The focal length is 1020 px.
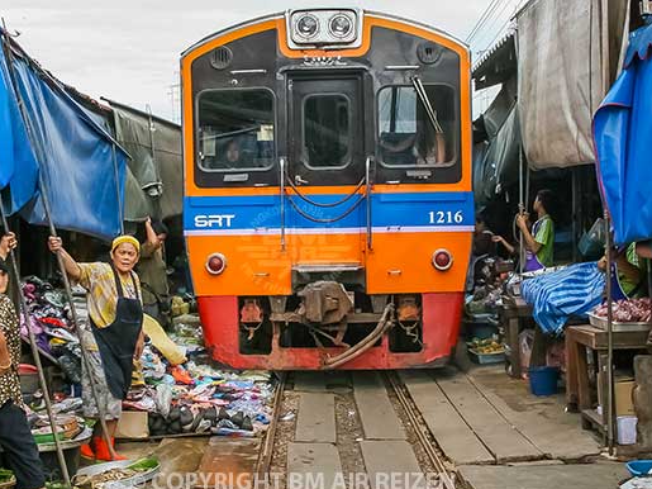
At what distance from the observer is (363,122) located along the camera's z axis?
9.90 m

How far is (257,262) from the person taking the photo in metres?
9.73

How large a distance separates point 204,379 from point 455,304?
2.54 metres

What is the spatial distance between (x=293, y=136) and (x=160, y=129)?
4477 mm

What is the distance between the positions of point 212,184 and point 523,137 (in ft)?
9.95

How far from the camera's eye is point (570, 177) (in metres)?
12.1

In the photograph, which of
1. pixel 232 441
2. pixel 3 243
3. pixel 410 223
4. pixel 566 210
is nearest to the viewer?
pixel 3 243

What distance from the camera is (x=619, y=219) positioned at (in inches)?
243

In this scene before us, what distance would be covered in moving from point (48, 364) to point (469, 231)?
166 inches

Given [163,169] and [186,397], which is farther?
[163,169]

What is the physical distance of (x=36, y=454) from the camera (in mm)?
5489

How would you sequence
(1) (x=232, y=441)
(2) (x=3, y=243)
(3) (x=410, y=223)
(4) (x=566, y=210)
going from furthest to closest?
(4) (x=566, y=210) > (3) (x=410, y=223) > (1) (x=232, y=441) > (2) (x=3, y=243)

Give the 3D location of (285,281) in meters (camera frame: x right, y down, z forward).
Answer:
(-0.39, 0.36, 9.70)

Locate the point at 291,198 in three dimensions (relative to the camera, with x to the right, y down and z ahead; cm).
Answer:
(-33, -45, 979)

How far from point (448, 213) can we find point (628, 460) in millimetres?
3636

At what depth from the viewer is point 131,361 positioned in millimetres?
7473

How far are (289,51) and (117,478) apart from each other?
502cm

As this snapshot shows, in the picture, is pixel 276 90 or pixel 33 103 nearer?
pixel 33 103

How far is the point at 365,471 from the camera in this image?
276 inches

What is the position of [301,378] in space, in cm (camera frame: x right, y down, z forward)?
(-26, 144, 1099)

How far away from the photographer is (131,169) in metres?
12.3

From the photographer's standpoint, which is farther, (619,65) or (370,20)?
(370,20)

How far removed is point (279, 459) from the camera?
739 cm
